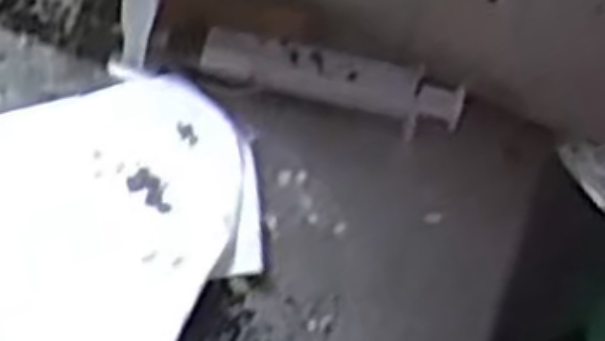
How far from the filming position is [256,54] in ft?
1.32

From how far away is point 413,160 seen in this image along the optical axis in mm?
400

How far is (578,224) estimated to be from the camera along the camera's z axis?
3.735ft

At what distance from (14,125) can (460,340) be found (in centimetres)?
14.9

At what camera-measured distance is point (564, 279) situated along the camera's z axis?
4.057ft

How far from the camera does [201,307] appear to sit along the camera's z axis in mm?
351

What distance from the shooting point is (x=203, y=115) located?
39.2 centimetres

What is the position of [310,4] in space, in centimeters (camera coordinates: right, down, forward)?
(0.2, -5.3, 40.8)

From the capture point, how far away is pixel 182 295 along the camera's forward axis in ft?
1.14

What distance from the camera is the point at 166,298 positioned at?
1.140ft

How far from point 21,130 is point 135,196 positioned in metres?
0.04

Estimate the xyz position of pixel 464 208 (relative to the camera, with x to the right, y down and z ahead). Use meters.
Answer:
(0.049, 0.012, 0.394)

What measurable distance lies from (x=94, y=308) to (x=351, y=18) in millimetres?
127

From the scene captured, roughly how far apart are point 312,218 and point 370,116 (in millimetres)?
41

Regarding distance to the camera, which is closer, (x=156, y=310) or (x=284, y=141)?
(x=156, y=310)

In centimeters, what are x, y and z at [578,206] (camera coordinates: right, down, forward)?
(23.7, 3.1, 111.9)

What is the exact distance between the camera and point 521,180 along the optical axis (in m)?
0.41

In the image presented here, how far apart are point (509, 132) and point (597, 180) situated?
27.09 inches

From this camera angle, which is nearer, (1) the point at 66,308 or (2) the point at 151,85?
(1) the point at 66,308

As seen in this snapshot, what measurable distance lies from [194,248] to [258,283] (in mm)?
23

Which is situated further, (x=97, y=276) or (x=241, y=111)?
(x=241, y=111)
